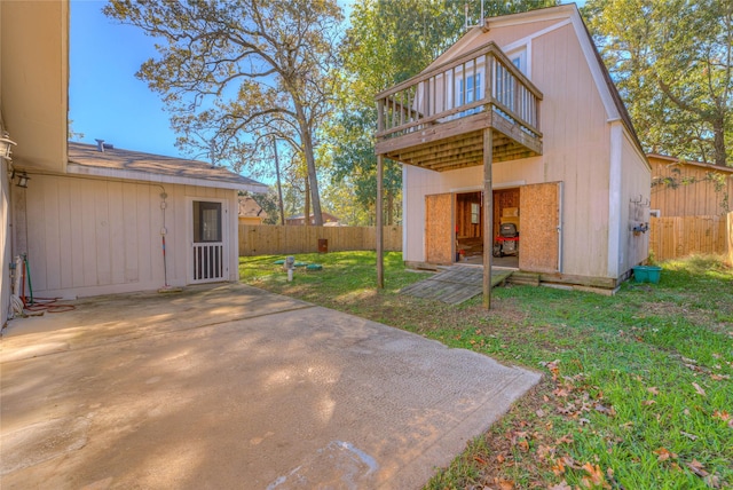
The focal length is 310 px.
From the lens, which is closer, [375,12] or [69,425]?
[69,425]

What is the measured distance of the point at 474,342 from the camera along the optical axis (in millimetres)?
3527

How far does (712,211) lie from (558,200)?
11336 mm

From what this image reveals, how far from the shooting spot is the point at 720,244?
1056cm

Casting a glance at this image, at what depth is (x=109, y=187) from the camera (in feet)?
19.9

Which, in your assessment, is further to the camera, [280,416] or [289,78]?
[289,78]

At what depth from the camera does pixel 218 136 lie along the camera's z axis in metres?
13.6

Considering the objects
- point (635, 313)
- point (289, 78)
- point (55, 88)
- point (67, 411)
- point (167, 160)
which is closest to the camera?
point (67, 411)

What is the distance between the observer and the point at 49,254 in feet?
17.9

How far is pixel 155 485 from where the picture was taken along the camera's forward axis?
1.55 metres

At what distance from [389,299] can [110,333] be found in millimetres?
4042

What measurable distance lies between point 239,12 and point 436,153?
11.5 metres

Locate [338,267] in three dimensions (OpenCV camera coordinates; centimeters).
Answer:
(-92, 73, 1007)

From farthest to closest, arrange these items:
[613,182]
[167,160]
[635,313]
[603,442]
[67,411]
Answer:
[167,160] > [613,182] > [635,313] > [67,411] > [603,442]

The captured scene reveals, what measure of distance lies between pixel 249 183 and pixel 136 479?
658 centimetres

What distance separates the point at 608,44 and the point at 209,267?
18930 mm

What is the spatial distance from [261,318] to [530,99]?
21.4ft

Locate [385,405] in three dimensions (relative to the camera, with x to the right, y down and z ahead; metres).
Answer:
(0.14, 1.20, 2.28)

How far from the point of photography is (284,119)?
16.6 metres

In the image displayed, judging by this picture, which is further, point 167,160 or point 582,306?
point 167,160

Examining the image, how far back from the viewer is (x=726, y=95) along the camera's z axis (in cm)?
1227

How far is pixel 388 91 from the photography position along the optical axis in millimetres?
5910

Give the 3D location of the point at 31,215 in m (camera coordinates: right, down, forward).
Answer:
(-5.76, -0.50, 5.29)
